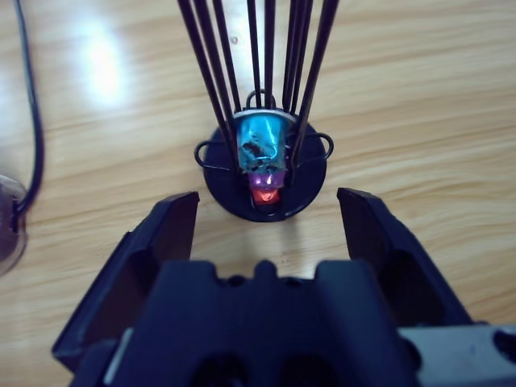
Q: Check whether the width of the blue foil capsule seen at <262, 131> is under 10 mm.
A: no
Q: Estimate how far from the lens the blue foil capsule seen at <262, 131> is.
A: I'd say 0.115 m.
